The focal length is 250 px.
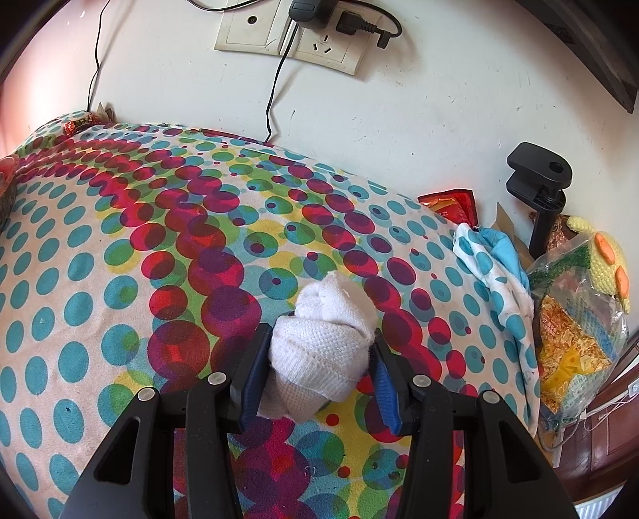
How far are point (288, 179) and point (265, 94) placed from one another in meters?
0.117

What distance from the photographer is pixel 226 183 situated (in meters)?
0.200

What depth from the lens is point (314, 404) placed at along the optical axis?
87mm

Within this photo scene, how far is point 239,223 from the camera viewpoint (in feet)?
0.566

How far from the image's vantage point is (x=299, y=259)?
168 millimetres

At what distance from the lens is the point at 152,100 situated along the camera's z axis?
0.736 ft

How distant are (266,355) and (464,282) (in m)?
0.204

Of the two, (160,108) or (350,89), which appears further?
(160,108)

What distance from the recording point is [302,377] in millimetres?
80

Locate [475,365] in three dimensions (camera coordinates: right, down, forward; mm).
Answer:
(121, 72, 151)

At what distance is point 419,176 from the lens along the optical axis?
266 millimetres

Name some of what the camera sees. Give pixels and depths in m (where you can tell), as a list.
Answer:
- dotted cloth (139, 260): 0.128 m
- snack bag (575, 319)
- white rolled sock (319, 351): 0.082 m
- red packet (451, 203): 0.266 m
- black clamp stand (538, 187)
- bunched blue-dotted cloth (495, 272): 0.190 m

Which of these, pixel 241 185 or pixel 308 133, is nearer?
pixel 241 185

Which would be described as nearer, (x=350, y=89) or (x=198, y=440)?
(x=198, y=440)

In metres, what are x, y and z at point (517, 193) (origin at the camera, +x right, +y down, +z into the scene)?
(0.227, -0.089, 0.200)

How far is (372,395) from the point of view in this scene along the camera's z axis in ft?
0.392

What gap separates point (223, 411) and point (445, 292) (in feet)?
0.627

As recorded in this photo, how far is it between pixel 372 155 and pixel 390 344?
0.216m
